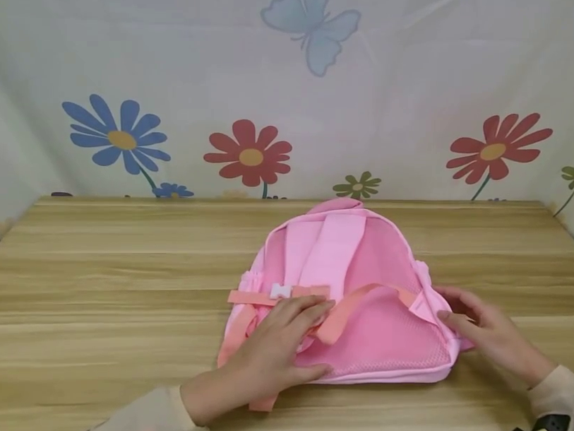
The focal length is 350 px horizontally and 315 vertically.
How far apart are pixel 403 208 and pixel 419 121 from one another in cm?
20.5

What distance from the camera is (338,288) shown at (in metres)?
0.438

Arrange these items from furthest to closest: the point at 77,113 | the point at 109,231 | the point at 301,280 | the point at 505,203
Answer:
1. the point at 505,203
2. the point at 109,231
3. the point at 77,113
4. the point at 301,280

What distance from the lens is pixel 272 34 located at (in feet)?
1.525

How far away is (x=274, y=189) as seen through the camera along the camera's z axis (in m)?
0.680

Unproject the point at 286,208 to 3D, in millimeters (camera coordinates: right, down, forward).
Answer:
(1, -14, 676)

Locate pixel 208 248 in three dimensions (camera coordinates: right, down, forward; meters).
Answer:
(-0.130, 0.061, 0.586)

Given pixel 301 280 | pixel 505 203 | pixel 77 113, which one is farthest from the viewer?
pixel 505 203

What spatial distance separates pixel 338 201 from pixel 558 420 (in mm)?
425

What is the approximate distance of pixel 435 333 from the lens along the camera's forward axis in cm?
39.1

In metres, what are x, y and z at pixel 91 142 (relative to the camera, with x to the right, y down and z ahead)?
(-0.322, -0.133, 0.602)

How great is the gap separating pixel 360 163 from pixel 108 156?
0.439 m

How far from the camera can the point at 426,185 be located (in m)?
0.667

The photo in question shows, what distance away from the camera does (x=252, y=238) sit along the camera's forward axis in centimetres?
60.3

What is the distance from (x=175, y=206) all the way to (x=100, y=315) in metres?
0.267

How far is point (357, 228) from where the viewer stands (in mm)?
532

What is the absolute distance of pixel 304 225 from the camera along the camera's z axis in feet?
1.811

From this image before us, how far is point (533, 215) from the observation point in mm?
656

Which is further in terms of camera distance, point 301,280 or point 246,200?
point 246,200

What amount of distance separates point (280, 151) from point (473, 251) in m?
0.385

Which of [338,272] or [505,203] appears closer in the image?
[338,272]

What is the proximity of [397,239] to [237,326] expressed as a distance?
26.6cm
